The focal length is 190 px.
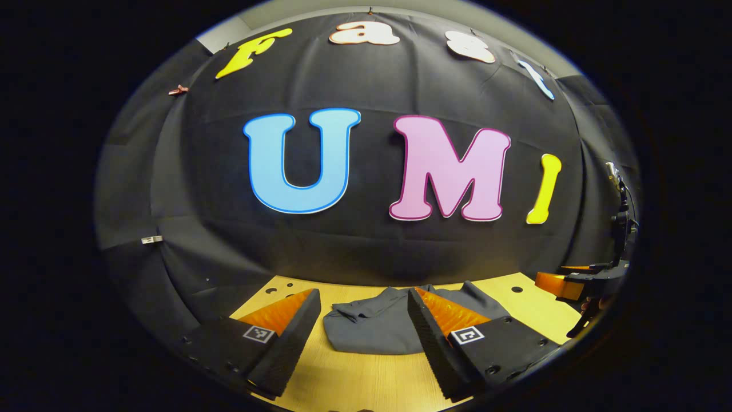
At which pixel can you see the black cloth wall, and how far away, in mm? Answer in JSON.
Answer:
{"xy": [366, 240], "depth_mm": 513}

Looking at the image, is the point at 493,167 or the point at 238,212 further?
the point at 238,212

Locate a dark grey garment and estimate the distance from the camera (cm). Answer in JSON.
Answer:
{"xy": [372, 329], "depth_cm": 38.8}

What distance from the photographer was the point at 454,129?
392 mm

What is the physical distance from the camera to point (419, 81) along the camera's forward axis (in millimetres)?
359

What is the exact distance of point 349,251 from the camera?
0.535 m

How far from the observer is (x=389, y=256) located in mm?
532

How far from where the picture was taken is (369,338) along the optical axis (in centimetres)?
34.9

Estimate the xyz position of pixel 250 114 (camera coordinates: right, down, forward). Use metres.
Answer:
(-0.346, -0.327, 0.397)

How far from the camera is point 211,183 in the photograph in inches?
18.12

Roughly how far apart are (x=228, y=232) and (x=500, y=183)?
0.906 metres

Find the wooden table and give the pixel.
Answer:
(354,384)

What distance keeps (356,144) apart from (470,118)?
0.325 meters

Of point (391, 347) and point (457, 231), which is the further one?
point (457, 231)

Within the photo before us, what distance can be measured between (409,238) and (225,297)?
2.587 feet

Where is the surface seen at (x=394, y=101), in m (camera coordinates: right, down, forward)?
(0.071, -0.309, 0.382)

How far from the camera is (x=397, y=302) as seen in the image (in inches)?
19.63

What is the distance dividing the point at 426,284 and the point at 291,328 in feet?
1.987

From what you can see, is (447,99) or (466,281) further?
(466,281)

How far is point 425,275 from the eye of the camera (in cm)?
55.9
